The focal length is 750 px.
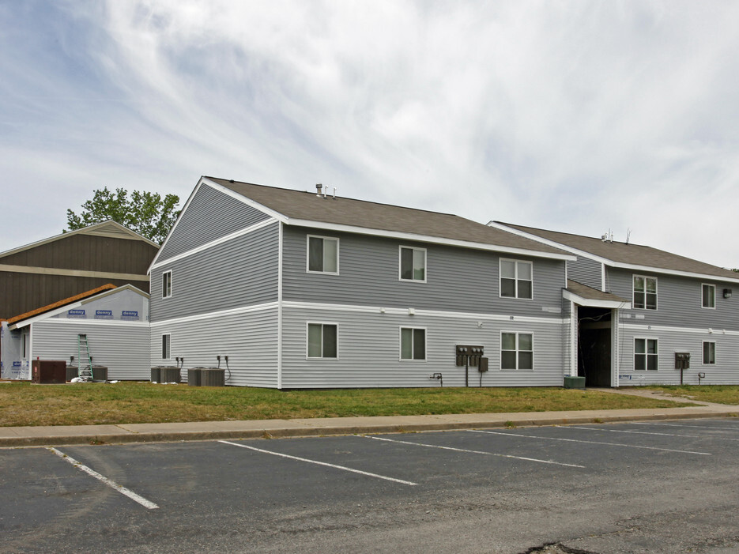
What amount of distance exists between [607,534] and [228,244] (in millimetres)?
23616

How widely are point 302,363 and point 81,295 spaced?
1741 cm

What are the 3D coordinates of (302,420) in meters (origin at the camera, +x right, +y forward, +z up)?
(-1.44, 16.05, -3.06)

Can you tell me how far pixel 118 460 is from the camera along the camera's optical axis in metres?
10.7

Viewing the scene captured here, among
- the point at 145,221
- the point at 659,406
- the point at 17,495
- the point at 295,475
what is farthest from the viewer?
the point at 145,221

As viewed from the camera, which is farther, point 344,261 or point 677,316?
point 677,316

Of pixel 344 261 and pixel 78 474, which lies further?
pixel 344 261

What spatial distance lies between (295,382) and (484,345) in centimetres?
856

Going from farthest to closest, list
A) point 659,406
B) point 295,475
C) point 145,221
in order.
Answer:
1. point 145,221
2. point 659,406
3. point 295,475

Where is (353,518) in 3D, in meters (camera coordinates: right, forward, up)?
(-0.15, 7.27, -2.33)

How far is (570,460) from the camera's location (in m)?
11.5

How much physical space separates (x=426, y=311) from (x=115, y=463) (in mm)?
18611

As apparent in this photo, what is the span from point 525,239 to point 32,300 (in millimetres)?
25492

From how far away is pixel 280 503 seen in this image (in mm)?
7921

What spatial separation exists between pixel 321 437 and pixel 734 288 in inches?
1264

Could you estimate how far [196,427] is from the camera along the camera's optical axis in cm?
1420

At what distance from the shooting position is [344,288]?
26.1 metres

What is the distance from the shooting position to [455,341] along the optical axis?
94.4ft

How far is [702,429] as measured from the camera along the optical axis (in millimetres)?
17239

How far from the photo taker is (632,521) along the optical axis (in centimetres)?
736

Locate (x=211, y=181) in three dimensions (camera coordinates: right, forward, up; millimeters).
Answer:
(-6466, 30614, 3909)

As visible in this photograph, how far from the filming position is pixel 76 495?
316 inches

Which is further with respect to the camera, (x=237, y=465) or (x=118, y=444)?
(x=118, y=444)
